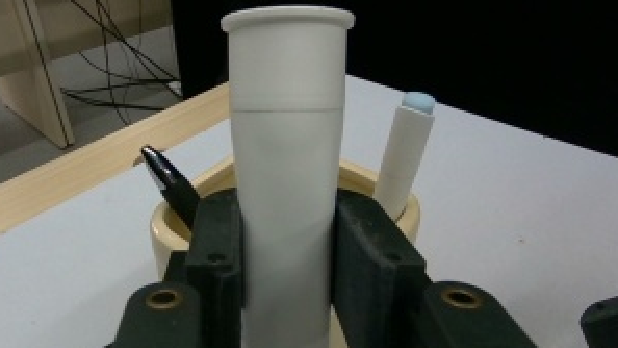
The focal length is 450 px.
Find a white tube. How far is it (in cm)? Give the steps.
Position in the image: (415, 119)
Edges: (386, 149), (419, 160)
Size in the image = sqrt((419 - 386)^2 + (160 - 149)^2) = 35 px
Real size: about 1.2 cm
Depth = focal length * real size / size in the image = 450 * 1.2 / 35 = 15.4 cm
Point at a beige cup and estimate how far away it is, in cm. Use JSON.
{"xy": [169, 232], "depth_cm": 16.2}
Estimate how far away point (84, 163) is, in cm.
44.4
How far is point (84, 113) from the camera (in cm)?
199.5
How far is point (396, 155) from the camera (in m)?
0.15
